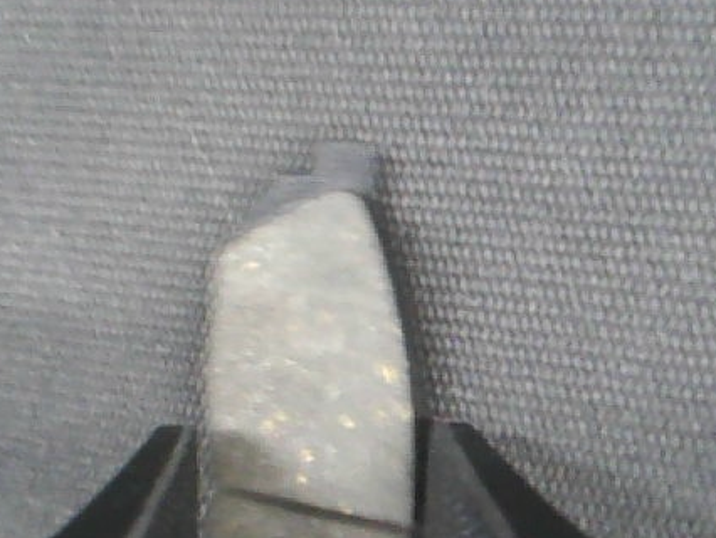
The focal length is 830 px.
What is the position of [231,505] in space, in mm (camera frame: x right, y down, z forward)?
(-18, 33, 116)

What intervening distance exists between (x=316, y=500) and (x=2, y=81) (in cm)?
9.4

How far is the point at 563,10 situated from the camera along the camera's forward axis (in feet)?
0.414

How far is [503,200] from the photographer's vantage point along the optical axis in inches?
5.07

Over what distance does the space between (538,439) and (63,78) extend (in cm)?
10.1

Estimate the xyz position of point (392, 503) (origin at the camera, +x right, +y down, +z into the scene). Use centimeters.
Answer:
(0.5, 3.2, 11.4)

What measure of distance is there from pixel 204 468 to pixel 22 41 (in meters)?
0.084

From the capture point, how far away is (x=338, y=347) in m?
0.116

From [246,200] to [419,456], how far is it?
51mm

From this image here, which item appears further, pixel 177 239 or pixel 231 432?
pixel 177 239

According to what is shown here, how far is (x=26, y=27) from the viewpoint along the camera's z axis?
0.146 metres

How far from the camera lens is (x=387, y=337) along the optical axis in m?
0.116

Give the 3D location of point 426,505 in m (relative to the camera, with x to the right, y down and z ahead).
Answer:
(0.010, 0.034, 0.120)

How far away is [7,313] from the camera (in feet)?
0.492

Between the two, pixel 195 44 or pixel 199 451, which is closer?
pixel 199 451

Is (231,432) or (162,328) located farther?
(162,328)

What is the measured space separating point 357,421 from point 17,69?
0.293 feet

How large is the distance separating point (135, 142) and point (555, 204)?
0.071 m

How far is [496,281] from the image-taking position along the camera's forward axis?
129 mm

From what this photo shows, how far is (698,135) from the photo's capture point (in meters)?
0.123

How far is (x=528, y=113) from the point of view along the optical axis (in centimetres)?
12.8
